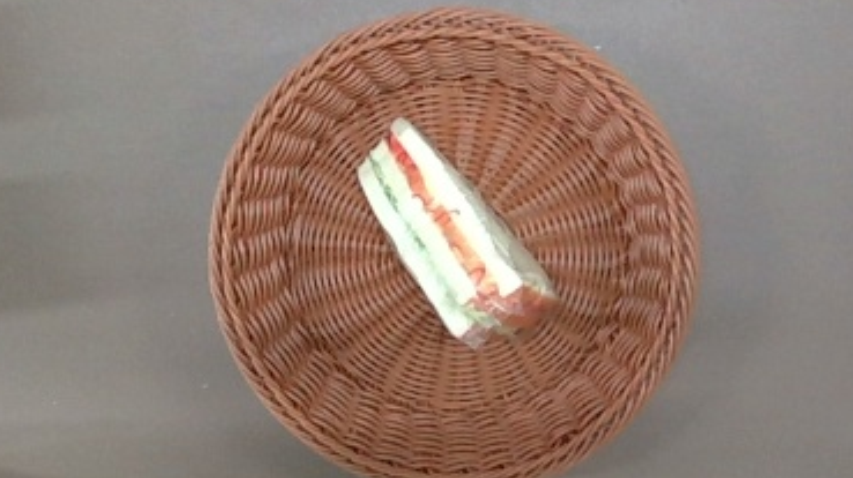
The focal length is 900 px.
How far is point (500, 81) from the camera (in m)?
0.558
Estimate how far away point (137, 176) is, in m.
0.584
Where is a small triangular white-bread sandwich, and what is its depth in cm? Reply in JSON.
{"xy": [451, 234], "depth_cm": 48.3}
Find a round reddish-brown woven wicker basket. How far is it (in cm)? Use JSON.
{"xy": [292, 331], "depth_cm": 57.7}
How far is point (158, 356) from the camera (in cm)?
60.2
